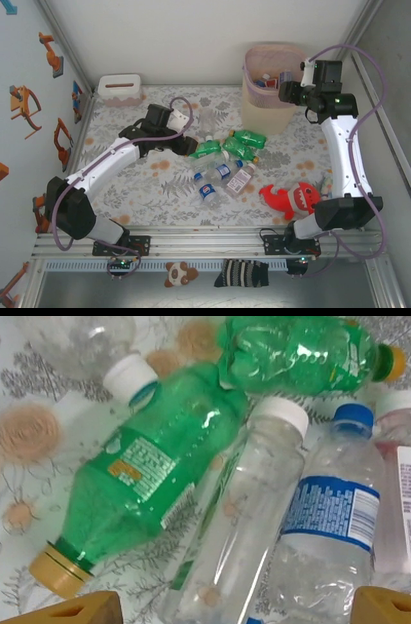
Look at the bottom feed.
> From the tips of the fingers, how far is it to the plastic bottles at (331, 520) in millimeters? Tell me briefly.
Close to 172 millimetres.
